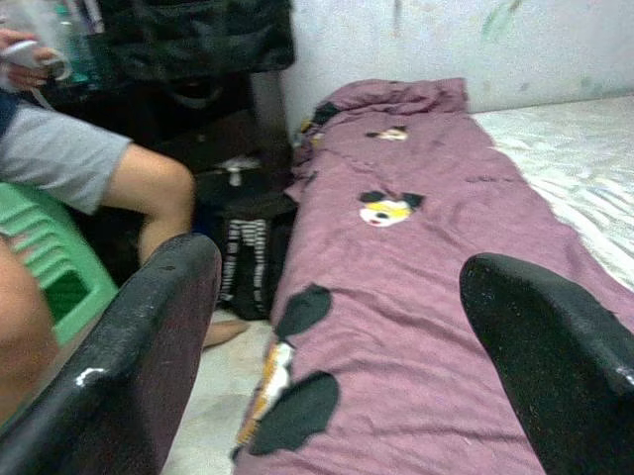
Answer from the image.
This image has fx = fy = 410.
| sensor-to-point (577, 263) distance | 49.1 cm. |
| point (375, 133) depth (from camera) | 114.5 cm. |
| range to point (386, 119) | 121.5 cm. |
| more remote of point (396, 307) and point (11, 231) | Point (11, 231). |
| nearer to lens (point (49, 33) / point (293, 455)) | Point (293, 455). |
